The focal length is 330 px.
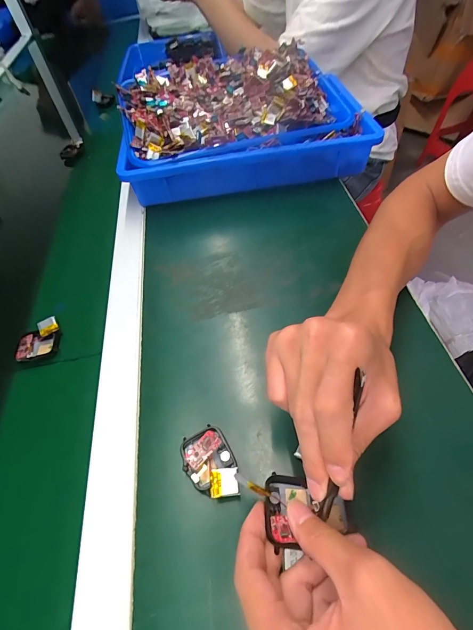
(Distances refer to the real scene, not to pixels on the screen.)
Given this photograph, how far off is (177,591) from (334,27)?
0.81 m

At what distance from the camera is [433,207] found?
352mm

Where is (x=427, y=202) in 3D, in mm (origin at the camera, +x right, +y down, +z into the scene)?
(205, -121, 353)

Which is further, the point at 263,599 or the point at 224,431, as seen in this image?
the point at 224,431

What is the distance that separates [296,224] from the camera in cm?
44.5

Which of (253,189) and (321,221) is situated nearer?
(321,221)

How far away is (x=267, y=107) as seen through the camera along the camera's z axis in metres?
0.48

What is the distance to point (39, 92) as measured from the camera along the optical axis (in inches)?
53.18

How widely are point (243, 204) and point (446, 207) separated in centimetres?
25.9

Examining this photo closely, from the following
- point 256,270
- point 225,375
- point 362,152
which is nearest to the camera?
point 225,375

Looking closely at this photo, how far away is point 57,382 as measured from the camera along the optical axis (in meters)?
0.35

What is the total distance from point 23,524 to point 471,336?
98.3 centimetres

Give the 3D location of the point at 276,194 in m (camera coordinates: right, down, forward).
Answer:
(0.060, -0.181, 0.494)

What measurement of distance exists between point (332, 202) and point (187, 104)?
274mm

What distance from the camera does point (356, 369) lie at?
0.598 ft

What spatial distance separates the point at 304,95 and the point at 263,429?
0.47 metres

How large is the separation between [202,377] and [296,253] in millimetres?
199

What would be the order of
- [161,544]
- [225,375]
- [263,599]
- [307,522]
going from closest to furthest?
[263,599] → [307,522] → [161,544] → [225,375]

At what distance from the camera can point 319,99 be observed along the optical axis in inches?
19.43

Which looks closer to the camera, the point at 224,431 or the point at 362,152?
the point at 224,431

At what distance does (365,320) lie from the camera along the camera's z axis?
0.874 feet

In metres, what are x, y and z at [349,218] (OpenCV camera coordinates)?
(0.145, -0.124, 0.424)

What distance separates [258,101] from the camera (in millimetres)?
487
